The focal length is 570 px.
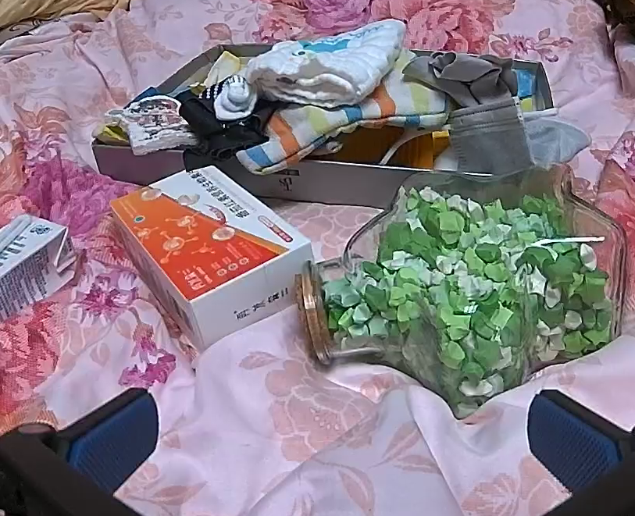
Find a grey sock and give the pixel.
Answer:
(481,103)

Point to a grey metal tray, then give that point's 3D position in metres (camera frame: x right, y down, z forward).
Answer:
[337,183], at (0.013, -0.050, 0.384)

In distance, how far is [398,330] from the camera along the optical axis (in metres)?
0.277

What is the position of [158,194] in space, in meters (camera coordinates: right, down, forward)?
(-0.102, -0.040, 0.362)

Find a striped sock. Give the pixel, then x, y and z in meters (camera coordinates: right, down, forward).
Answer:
(337, 122), at (0.012, -0.084, 0.354)

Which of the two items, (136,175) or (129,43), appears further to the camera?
(129,43)

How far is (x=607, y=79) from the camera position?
550 millimetres

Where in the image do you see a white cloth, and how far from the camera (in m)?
(329, 73), 0.347 m

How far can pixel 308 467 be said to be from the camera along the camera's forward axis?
0.229 meters

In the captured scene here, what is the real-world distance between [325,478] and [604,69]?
1.789 ft

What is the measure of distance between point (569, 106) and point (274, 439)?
0.447m

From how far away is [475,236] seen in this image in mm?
289

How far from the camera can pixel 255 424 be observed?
263mm

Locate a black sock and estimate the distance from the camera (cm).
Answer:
(219,126), 38.9 cm

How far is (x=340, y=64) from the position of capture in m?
0.345

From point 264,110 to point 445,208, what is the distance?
149 millimetres

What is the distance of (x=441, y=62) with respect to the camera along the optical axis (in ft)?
1.148

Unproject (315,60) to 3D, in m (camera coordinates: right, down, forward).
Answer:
(-0.002, -0.122, 0.345)

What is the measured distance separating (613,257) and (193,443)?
0.215 metres

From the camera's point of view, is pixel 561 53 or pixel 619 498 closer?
pixel 619 498

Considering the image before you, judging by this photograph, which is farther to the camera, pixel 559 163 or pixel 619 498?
pixel 559 163

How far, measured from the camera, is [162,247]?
1.041ft
